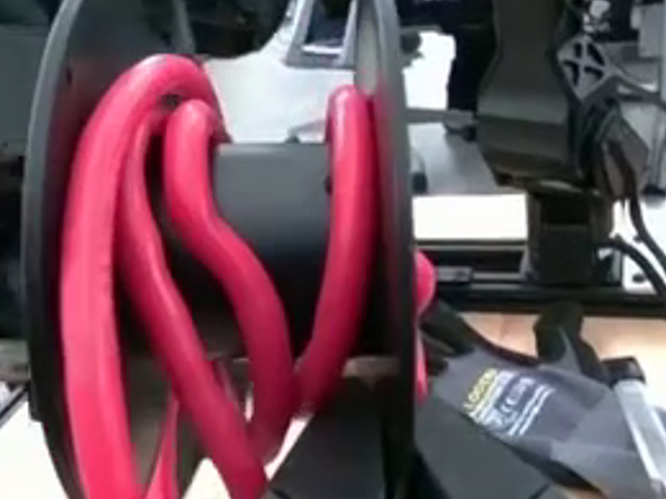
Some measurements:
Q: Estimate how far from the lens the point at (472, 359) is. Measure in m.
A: The point at (472, 359) has a depth from the camera of 0.510 meters.
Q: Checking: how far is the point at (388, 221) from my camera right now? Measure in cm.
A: The point at (388, 221) has a depth from the camera of 10.1 centimeters.
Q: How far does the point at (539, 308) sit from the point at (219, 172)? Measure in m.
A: The straight-line distance between the point at (219, 172) and the point at (539, 308) is 0.486 meters.
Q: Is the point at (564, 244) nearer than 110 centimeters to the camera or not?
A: yes
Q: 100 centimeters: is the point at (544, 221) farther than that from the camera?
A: no
